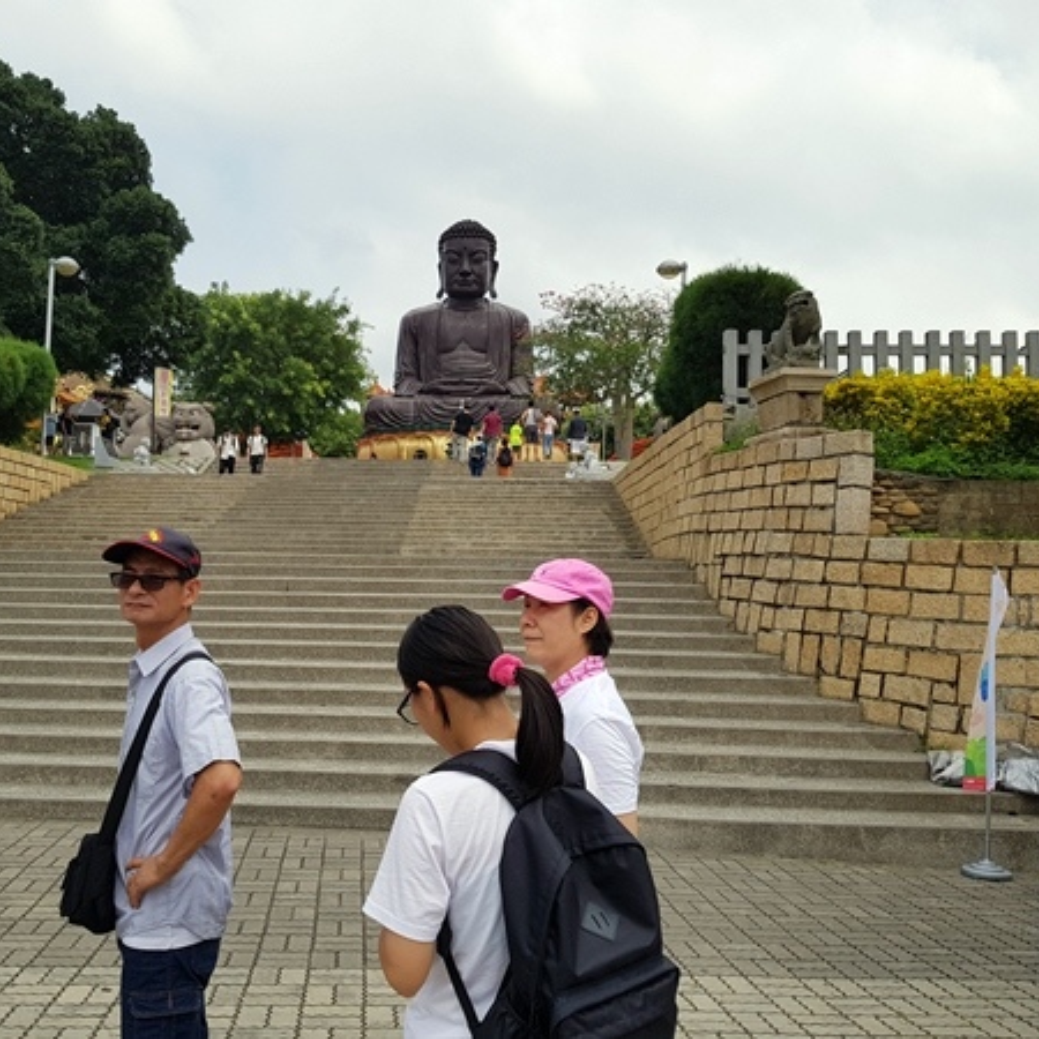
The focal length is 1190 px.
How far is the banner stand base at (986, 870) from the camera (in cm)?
639.8
